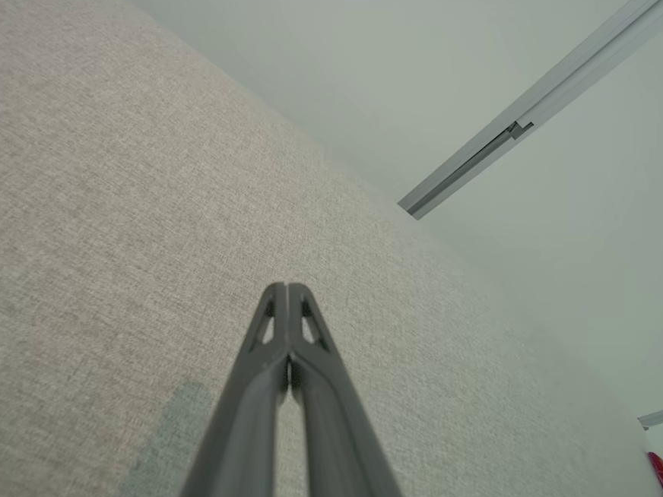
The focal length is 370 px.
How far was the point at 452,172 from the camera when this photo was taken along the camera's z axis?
712 mm

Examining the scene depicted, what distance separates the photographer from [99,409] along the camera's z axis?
0.366 feet

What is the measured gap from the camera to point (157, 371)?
0.427 ft

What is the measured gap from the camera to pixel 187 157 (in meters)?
0.213

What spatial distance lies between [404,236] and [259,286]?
0.200m

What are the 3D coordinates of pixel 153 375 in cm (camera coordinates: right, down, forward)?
(-6.5, 4.6, 12.9)

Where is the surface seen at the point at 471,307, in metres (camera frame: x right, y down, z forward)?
(0.128, 0.054, 0.352)

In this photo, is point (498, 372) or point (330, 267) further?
point (498, 372)

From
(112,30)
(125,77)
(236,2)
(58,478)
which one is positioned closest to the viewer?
(58,478)

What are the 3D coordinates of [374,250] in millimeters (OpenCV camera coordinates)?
(33, 2, 293)

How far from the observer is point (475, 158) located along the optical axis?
27.39 inches

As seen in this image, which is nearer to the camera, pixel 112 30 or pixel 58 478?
pixel 58 478

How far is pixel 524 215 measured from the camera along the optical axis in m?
0.756

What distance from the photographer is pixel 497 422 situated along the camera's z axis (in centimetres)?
25.7

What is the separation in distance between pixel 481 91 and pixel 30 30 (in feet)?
1.951

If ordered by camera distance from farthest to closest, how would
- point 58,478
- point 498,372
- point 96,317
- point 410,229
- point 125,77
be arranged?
point 410,229 → point 498,372 → point 125,77 → point 96,317 → point 58,478

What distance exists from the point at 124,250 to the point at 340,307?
0.392ft

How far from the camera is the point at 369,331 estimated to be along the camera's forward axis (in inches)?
8.78

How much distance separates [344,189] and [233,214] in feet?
0.483

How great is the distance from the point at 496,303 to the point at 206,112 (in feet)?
1.128

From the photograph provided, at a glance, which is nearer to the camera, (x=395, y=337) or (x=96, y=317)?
(x=96, y=317)

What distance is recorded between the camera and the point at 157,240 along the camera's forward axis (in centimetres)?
16.3

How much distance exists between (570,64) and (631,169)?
237mm
